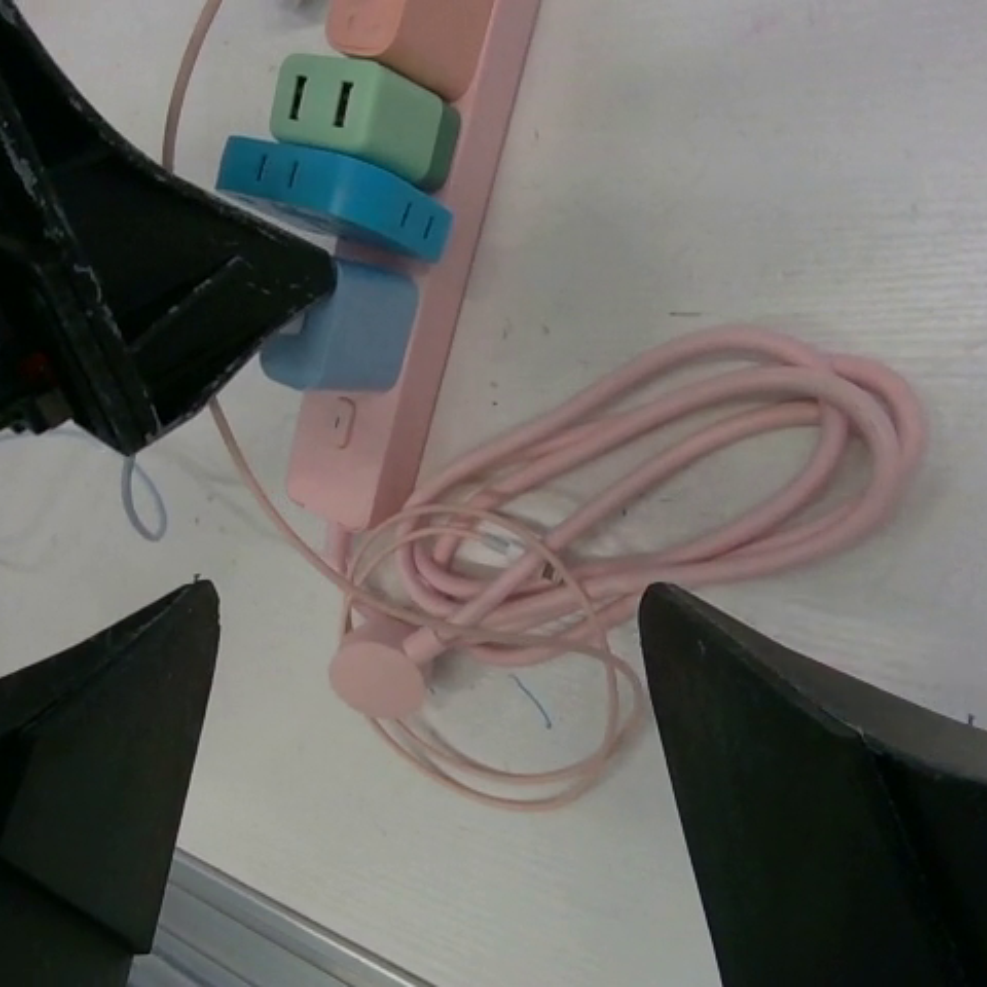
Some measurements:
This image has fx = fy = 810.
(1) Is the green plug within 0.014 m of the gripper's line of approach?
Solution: Nope.
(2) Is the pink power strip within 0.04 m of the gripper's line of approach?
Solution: Nope.
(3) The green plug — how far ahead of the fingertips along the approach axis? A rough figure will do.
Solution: The green plug is 0.15 m ahead.
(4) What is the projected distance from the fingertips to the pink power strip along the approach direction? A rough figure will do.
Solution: That'd be 0.12 m.
